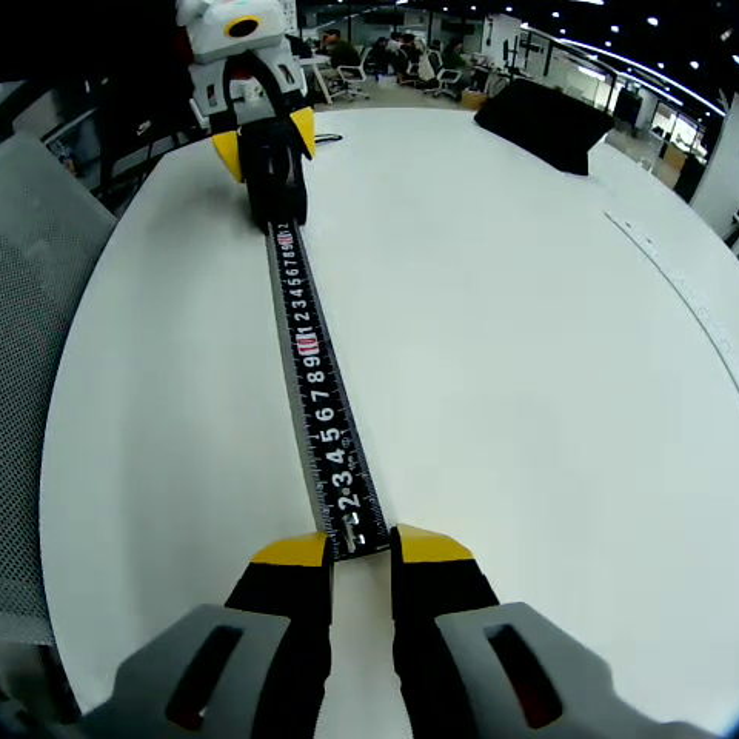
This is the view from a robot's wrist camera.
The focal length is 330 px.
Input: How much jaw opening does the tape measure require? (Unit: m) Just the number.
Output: 0.027
